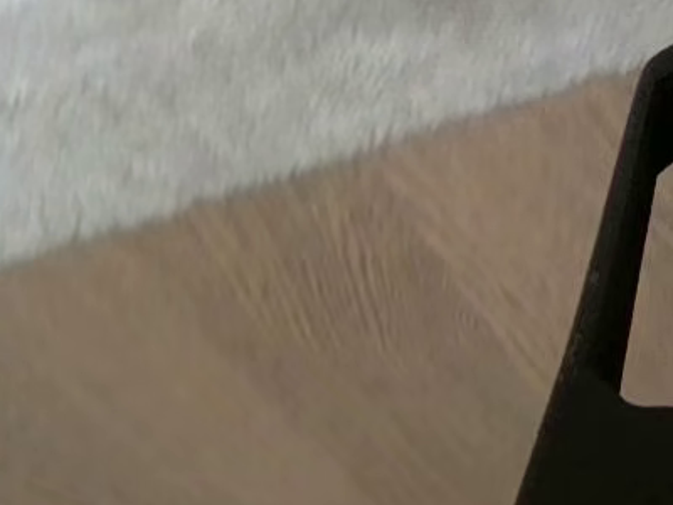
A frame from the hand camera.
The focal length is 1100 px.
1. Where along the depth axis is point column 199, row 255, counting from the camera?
553 mm
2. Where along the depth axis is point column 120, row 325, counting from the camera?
602 mm
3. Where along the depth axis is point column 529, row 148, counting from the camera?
475 mm
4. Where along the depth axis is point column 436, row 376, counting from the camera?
608 mm
